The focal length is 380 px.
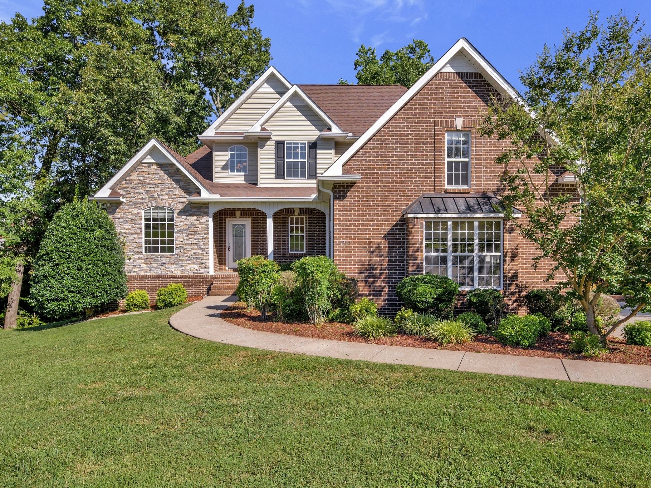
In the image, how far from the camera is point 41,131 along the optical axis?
1757 cm

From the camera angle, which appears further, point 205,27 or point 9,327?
point 205,27

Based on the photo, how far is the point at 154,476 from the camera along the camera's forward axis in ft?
11.9

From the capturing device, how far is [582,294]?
8.27 m

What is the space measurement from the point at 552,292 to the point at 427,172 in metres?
4.64

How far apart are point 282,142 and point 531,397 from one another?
1537cm

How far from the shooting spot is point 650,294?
21.7 feet

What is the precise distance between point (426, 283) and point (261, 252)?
404 inches

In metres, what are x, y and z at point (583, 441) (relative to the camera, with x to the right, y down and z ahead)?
(2.77, 2.12, 4.08)

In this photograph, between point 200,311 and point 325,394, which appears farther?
point 200,311

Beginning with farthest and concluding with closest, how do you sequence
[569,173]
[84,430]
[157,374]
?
[569,173]
[157,374]
[84,430]

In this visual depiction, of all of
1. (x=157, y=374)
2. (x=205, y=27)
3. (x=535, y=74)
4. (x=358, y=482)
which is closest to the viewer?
(x=358, y=482)

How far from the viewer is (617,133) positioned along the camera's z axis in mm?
7147

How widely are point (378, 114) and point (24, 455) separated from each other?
1891 cm

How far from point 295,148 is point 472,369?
14082 millimetres

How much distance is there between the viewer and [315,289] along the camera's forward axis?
9.79 metres

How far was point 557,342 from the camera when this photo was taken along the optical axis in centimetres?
845

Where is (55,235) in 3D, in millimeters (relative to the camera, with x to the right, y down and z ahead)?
(-9542, -317, 13776)

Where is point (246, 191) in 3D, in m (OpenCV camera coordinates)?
(-3.56, -2.38, 17.37)

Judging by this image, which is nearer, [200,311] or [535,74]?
[535,74]

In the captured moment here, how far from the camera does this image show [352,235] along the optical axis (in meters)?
11.3

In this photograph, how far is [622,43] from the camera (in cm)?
752

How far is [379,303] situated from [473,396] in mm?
5979
